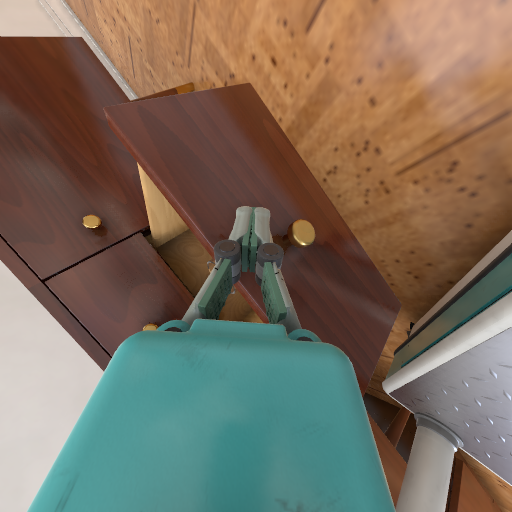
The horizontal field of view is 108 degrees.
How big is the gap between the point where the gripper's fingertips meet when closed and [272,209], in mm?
65

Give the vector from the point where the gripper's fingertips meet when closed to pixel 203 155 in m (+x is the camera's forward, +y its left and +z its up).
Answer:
(0.033, 0.045, 0.074)

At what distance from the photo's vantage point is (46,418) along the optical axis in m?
0.561

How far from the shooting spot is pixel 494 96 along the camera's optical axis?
260mm

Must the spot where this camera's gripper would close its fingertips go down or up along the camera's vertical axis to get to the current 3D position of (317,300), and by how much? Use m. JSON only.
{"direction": "down", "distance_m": 0.064}

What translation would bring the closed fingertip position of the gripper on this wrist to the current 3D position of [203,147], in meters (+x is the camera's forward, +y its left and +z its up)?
(0.035, 0.046, 0.082)

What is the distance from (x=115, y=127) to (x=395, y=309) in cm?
35.5

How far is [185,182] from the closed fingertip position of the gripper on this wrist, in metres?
0.074

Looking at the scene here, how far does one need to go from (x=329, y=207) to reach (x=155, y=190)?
0.229m

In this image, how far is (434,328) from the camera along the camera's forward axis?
0.333 meters

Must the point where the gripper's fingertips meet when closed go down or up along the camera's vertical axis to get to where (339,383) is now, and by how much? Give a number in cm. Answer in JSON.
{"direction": "down", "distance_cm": 5.2}

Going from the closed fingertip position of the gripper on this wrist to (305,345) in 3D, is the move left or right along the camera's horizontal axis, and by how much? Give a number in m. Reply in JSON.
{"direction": "right", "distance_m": 0.018}

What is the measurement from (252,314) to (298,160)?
16.46 inches

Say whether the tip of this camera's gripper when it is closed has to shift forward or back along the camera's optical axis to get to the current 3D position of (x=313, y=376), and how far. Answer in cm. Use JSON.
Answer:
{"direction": "back", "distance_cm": 8.7}

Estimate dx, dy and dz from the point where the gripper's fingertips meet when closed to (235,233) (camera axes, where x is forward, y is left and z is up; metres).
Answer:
(-0.023, 0.010, -0.005)

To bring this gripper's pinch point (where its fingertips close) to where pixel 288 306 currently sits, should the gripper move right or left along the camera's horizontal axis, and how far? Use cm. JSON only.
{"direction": "right", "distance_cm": 1.7}

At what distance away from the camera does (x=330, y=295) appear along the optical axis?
19.8 centimetres

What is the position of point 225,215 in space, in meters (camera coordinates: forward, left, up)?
(0.164, 0.027, 0.036)

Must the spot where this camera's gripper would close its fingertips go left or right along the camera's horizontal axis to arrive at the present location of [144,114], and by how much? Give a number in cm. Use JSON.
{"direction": "left", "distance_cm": 9.0}

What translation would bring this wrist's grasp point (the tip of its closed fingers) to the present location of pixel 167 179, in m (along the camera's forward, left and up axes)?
(0.014, 0.069, 0.044)
